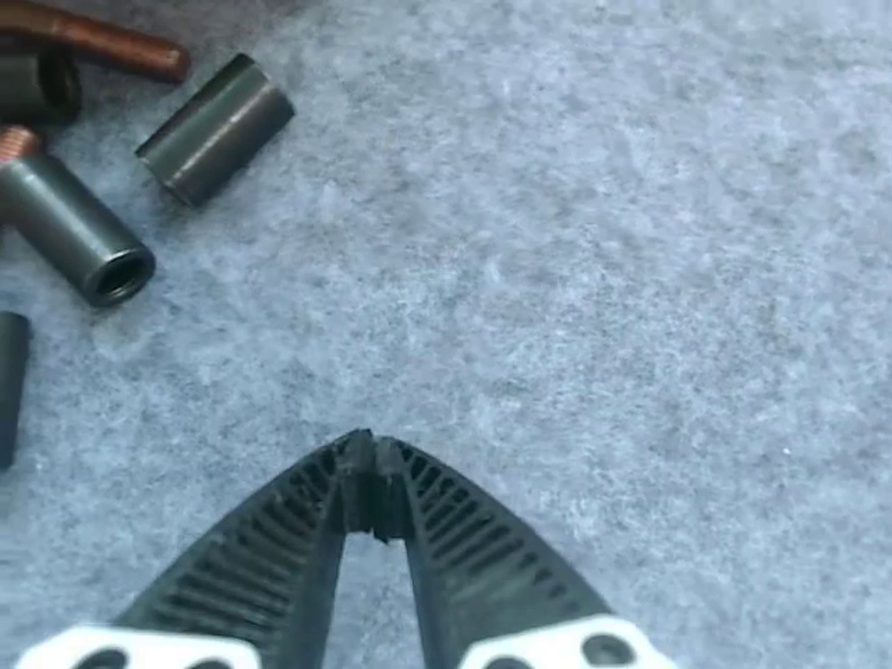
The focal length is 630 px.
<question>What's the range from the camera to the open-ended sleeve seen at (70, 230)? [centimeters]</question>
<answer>roughly 13.8 cm</answer>
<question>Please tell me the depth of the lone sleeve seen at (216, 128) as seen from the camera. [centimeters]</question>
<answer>roughly 14.1 cm</answer>
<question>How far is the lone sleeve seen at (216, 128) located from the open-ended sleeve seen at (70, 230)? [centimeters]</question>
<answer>roughly 3.9 cm</answer>
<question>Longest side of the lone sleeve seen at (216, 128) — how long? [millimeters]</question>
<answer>roughly 34 mm</answer>
